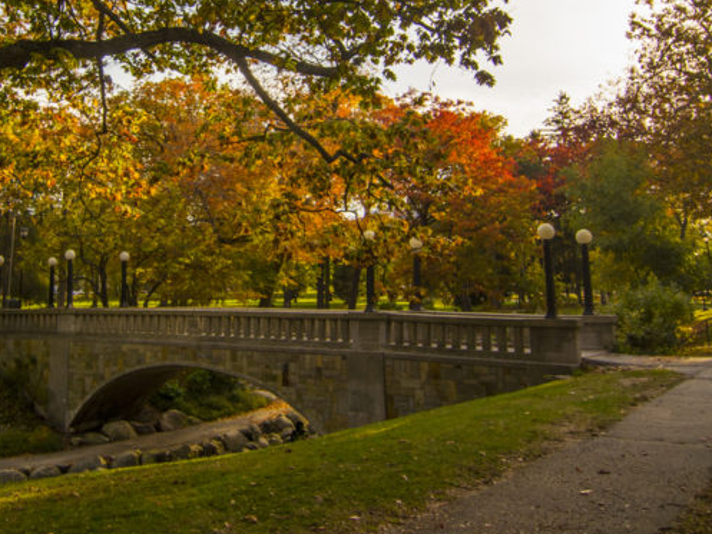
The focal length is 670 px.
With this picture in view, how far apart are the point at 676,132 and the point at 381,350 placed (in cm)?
1217

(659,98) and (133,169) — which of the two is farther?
(659,98)

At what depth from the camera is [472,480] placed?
5500 millimetres

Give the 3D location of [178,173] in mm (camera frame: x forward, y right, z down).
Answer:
(8098, -2233, -1170)

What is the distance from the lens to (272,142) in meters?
7.83

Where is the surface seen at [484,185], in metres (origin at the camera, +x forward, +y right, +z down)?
(24.97, 4.39, -2.91)

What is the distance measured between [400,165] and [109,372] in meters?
13.5

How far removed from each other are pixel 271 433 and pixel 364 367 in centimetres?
973

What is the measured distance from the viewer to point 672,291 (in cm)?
1951

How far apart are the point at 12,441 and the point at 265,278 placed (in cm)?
1196

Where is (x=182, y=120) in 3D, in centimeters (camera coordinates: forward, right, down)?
(2279, -613, -516)

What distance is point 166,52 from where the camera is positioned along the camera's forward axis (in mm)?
8570

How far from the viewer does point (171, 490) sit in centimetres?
520

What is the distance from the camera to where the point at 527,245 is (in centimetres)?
2905

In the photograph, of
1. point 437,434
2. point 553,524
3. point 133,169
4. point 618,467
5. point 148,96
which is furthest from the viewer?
point 148,96

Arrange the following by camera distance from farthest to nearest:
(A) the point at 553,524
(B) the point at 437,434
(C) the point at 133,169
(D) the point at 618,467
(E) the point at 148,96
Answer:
1. (E) the point at 148,96
2. (C) the point at 133,169
3. (B) the point at 437,434
4. (D) the point at 618,467
5. (A) the point at 553,524

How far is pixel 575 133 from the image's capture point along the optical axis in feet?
111

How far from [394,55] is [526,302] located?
30532 millimetres

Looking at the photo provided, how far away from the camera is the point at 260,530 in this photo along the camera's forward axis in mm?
4213

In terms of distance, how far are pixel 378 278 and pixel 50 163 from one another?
19300 millimetres

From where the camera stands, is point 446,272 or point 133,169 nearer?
point 133,169

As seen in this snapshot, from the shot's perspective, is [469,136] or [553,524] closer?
[553,524]

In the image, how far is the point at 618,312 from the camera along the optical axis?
17.9 metres
